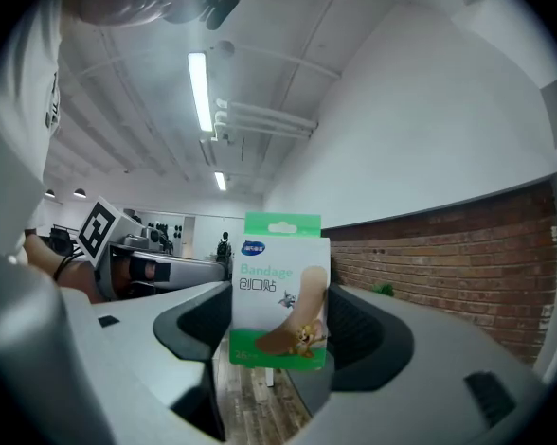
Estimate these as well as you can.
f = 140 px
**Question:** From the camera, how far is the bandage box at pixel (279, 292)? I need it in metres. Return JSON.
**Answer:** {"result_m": 0.09}

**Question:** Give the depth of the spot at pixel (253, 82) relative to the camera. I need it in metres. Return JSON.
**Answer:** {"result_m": 1.43}

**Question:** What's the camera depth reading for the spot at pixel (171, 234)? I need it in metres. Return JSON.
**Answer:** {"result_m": 4.49}

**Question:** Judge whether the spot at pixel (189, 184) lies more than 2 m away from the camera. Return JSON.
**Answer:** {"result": true}

